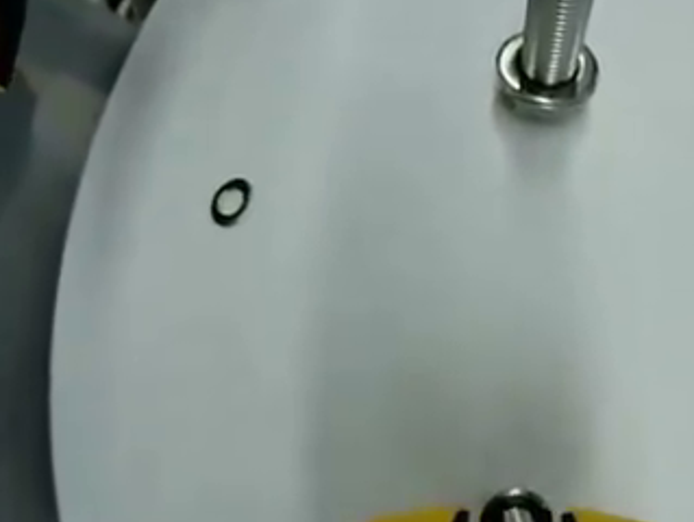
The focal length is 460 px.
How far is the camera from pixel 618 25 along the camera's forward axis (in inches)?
6.03

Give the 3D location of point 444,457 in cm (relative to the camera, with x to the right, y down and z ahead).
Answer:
(2.7, 5.8, 12.5)

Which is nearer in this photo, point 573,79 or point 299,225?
point 573,79

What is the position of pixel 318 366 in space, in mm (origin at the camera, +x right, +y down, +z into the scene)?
(-10, 33, 145)

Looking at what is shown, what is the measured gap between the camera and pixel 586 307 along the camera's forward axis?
12.5 centimetres

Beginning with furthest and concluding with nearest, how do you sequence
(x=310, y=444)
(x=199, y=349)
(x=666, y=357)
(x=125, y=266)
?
(x=125, y=266) > (x=199, y=349) > (x=310, y=444) > (x=666, y=357)

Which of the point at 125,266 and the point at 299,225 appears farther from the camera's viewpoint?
the point at 125,266

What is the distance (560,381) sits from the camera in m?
0.122

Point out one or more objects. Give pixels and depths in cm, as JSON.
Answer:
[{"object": "large bolt", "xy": [551, 20], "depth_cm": 11.0}]

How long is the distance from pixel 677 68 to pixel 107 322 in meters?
0.256

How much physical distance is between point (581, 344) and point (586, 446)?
3.1 cm

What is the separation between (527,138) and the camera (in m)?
0.148

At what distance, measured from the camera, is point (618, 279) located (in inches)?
4.91

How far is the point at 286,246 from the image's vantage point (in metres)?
0.161

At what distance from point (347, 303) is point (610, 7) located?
166 millimetres

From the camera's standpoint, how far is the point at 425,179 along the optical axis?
15.3 centimetres

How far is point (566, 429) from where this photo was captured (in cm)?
11.7

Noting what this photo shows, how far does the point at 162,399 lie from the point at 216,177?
0.086 m
